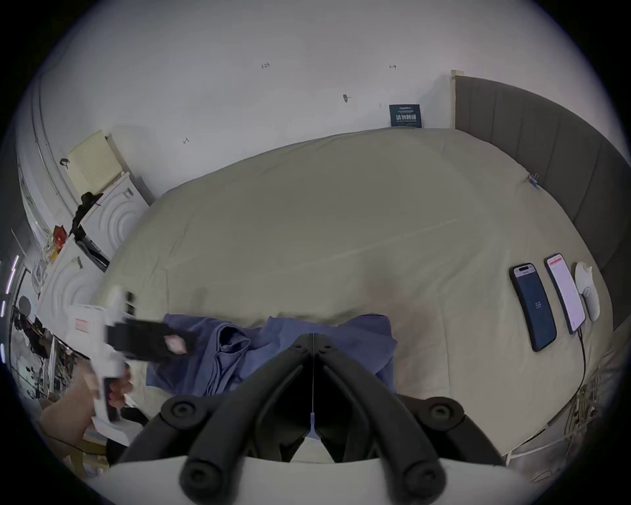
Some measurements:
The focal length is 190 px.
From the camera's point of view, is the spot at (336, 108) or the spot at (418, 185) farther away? spot at (336, 108)
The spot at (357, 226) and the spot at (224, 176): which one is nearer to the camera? spot at (357, 226)
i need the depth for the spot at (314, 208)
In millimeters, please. 413
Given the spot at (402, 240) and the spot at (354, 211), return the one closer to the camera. spot at (402, 240)
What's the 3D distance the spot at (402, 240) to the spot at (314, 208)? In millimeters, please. 206
